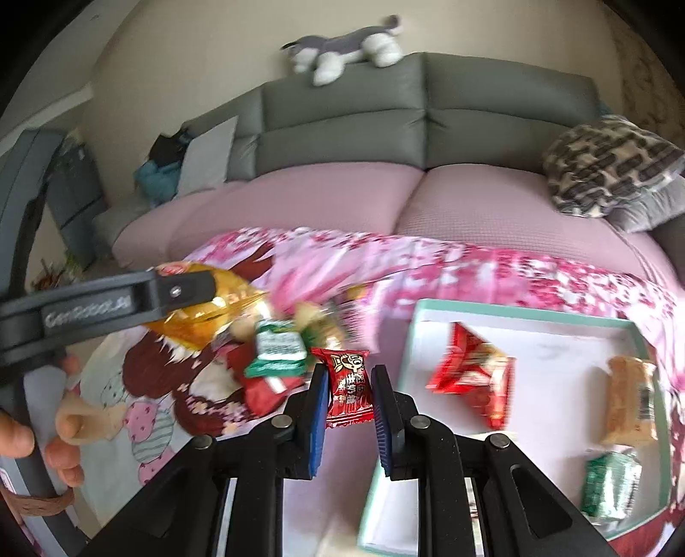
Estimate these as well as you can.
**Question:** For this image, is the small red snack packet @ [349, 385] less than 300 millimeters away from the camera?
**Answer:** Yes.

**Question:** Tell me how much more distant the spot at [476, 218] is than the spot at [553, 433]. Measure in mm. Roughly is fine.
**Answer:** 279

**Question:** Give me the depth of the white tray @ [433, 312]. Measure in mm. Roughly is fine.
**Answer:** 264

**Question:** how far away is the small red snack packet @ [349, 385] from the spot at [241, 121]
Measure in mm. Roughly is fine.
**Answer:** 1428

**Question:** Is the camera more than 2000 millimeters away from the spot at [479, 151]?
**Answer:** No.

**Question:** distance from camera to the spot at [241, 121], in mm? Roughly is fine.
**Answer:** 1028

